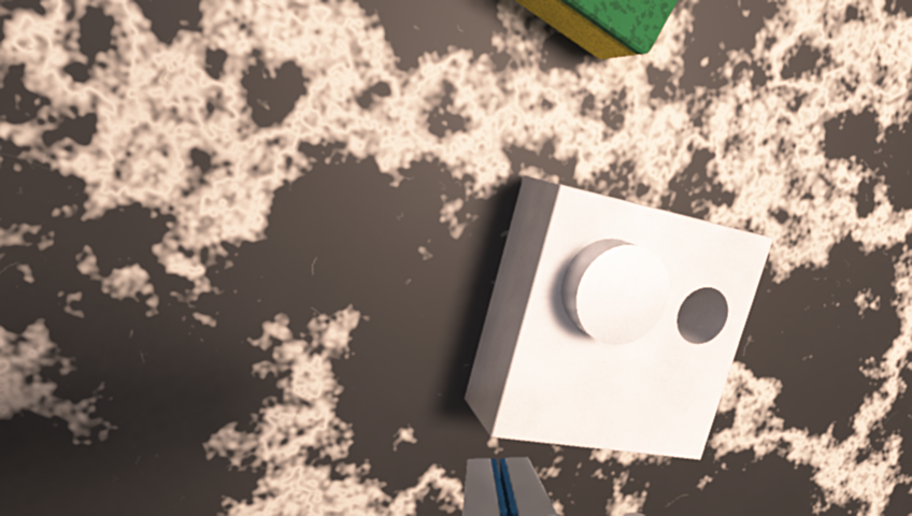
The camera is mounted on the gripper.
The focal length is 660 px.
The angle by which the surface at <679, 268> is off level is 0°.
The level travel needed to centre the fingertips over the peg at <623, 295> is 82 millimeters.
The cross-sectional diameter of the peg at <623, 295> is 40 millimeters.
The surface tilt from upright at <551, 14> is 0°.
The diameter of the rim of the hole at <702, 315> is 26 millimeters.
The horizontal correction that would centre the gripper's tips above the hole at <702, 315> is 125 millimeters.
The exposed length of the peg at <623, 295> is 14 millimeters.
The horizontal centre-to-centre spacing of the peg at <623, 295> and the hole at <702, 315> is 50 millimeters.
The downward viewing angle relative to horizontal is 69°.
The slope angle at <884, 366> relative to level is 0°.
